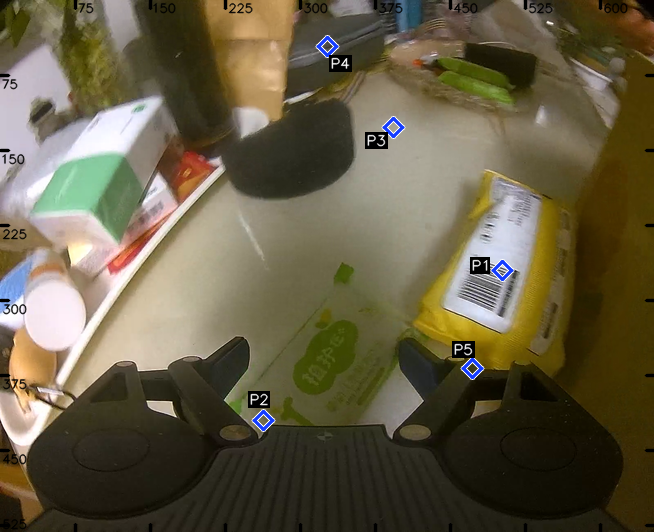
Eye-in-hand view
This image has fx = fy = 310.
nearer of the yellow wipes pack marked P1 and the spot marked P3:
the yellow wipes pack marked P1
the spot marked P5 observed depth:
3.5 inches
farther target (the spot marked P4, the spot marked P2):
the spot marked P4
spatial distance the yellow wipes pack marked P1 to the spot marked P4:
12.1 inches
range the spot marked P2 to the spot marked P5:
4.6 inches
